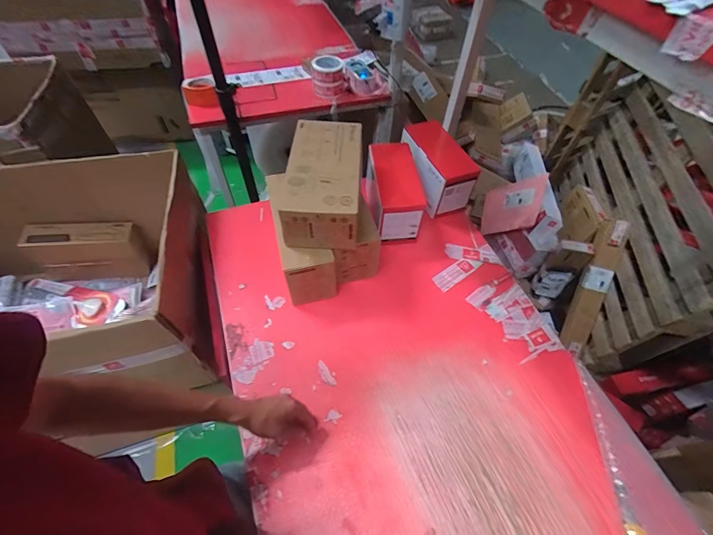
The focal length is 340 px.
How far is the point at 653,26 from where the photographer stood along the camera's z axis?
0.263m

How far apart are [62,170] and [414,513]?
44.76 inches

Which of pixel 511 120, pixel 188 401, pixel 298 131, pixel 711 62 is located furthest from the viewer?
pixel 511 120

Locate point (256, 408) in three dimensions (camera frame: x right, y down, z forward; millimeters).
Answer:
(-162, 229, 552)

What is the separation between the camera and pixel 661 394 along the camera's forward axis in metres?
1.530

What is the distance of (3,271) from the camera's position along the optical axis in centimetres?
99.9

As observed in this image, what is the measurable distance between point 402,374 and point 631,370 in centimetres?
148.0

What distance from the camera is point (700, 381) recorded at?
5.172 ft

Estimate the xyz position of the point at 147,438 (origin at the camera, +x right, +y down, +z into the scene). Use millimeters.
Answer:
(-877, 718, 1431)

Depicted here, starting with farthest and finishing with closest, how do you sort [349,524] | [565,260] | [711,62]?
[565,260]
[349,524]
[711,62]

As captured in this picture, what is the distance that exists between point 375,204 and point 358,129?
0.721 feet

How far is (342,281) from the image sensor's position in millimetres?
830

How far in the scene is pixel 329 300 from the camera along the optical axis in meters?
0.833

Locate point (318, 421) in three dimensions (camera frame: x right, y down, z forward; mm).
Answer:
(-74, 299, 664)

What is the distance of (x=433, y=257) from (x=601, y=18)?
63.5cm

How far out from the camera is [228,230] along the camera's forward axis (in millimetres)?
930

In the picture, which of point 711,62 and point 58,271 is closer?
point 711,62

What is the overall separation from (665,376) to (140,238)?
2.247 m

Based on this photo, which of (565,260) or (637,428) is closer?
(637,428)

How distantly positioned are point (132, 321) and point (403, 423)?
1.774ft

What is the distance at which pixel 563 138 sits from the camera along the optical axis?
7.072ft

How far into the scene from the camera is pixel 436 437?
0.657 m

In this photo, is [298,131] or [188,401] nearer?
[188,401]
